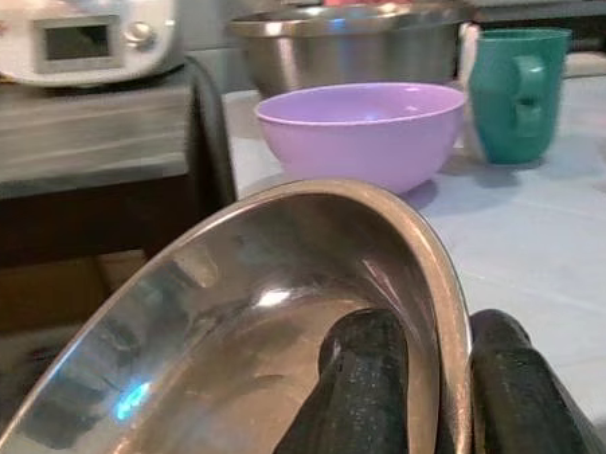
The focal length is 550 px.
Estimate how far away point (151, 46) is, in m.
0.79
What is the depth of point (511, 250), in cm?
31.2
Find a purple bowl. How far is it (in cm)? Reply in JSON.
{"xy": [328, 133], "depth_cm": 32.1}
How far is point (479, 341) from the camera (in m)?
0.08
